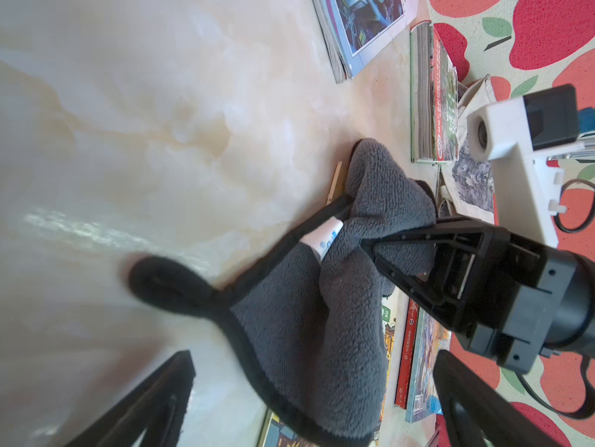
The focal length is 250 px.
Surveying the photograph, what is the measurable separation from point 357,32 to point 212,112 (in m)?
0.16

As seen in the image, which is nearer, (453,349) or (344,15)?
(344,15)

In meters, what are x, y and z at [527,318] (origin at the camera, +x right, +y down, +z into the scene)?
(0.109, 0.042, 0.112)

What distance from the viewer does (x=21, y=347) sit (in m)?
0.08

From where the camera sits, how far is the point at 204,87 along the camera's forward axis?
0.375 ft

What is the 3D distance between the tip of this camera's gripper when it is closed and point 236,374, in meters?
0.06

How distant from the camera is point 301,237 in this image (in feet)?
0.53

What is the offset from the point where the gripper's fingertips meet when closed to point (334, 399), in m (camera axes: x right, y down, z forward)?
(0.011, 0.029, 0.022)

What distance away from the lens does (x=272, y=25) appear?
14.3 centimetres

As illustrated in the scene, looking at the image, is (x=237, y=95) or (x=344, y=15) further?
(x=344, y=15)

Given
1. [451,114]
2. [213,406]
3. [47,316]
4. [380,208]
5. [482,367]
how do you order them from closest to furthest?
[47,316]
[213,406]
[380,208]
[451,114]
[482,367]

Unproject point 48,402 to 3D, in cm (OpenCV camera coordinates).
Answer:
(-7.5, 5.1, 8.1)

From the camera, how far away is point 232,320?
128 millimetres

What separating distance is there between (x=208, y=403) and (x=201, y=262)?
6.4 cm

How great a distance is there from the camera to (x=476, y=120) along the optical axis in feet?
0.43

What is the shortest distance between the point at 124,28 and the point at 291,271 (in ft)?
0.41

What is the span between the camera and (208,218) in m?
0.12

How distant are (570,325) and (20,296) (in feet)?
0.76

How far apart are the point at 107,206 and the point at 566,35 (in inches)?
29.39

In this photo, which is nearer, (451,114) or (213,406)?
(213,406)

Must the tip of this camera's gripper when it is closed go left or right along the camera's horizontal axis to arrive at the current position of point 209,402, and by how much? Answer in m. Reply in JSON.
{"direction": "left", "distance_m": 0.048}

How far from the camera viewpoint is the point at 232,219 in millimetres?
128

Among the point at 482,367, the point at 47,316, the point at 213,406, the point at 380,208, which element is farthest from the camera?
the point at 482,367

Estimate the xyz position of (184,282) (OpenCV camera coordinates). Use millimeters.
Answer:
(-48, 24, 110)

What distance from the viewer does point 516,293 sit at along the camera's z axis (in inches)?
4.43

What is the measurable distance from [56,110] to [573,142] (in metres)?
0.20

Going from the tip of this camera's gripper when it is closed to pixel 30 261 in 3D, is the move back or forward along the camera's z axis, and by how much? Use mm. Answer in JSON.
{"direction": "back", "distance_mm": 19}
